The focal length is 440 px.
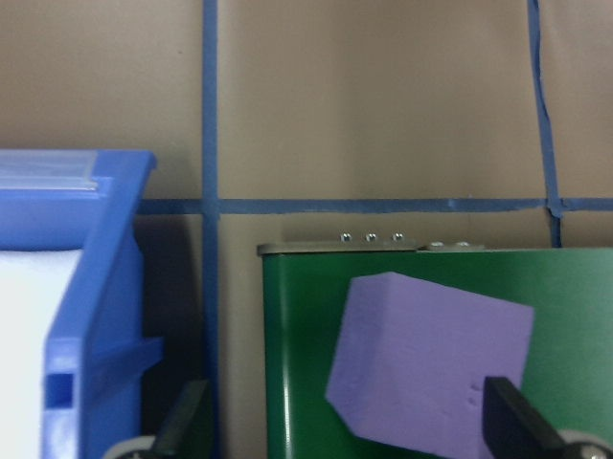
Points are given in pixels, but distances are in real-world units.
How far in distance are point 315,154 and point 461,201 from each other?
0.350ft

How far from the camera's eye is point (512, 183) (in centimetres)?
31.6

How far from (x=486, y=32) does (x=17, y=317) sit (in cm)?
36.1

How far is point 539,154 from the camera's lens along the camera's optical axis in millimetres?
322

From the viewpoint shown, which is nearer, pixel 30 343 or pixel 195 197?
pixel 30 343

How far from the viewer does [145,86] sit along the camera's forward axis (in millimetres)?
294

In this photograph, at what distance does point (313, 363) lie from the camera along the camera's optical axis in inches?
8.39

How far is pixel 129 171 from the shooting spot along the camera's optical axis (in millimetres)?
221

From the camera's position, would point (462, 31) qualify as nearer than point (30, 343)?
No

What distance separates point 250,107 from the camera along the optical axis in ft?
0.987

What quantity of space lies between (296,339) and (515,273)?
12.0cm

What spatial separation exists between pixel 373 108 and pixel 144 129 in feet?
0.510

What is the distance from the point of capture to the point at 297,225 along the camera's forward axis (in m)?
0.292

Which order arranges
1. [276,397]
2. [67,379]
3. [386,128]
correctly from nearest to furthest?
[67,379], [276,397], [386,128]

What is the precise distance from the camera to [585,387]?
0.227m

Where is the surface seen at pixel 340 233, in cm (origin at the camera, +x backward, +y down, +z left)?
(-29.5, 0.2, -2.0)

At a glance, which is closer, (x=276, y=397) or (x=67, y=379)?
(x=67, y=379)

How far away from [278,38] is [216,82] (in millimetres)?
54

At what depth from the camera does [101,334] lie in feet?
0.613

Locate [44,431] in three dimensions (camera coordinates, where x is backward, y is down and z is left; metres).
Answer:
(-0.134, 0.061, 0.081)

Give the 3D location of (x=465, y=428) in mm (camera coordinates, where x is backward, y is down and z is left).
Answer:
(-182, 82, -64)

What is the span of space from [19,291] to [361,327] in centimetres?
18.3

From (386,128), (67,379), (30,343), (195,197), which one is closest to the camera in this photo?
(67,379)
